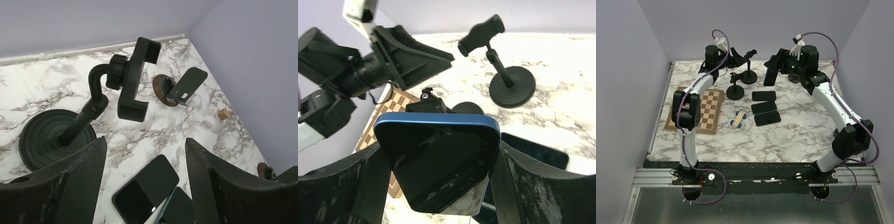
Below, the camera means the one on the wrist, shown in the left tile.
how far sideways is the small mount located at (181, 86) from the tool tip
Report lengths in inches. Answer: Something like 2.8 in to the right.
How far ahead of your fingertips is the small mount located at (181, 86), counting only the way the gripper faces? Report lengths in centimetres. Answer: That'd be 27.7 cm.
